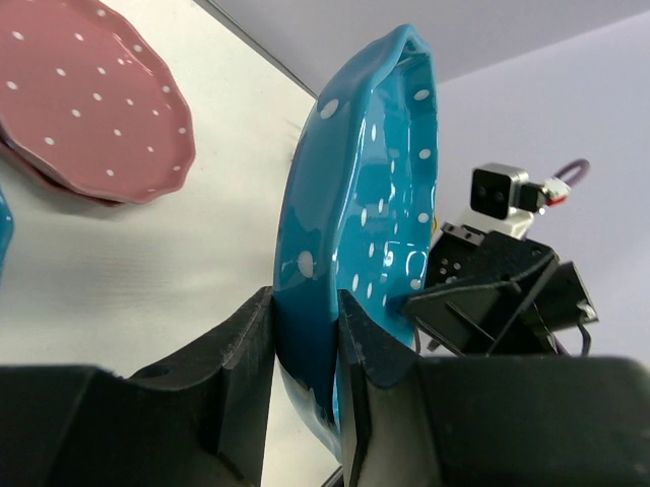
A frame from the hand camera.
(1) what depth is the point at [95, 68] at
Solution: Roughly 34.5 cm from the viewpoint.
(2) Is the distance from the camera to the point at [45, 433] greater than the distance to the point at [229, 235]? (yes/no)
Solution: No
(3) Find the depth of the point at [265, 133].
Solution: Close to 63.5 cm.
